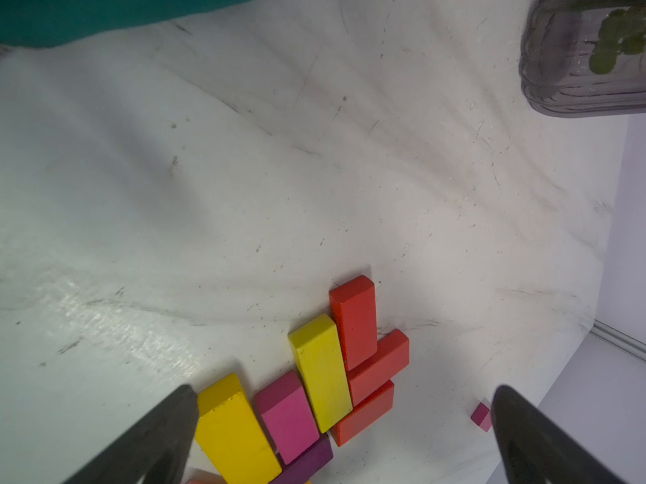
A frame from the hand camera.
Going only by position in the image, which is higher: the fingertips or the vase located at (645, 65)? The vase located at (645, 65) is higher in the image.
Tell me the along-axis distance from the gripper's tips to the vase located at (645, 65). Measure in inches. I'd say 5.5 inches.
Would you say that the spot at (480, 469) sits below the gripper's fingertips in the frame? Yes.
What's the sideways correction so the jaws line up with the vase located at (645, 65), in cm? Approximately 17.9 centimeters to the right.
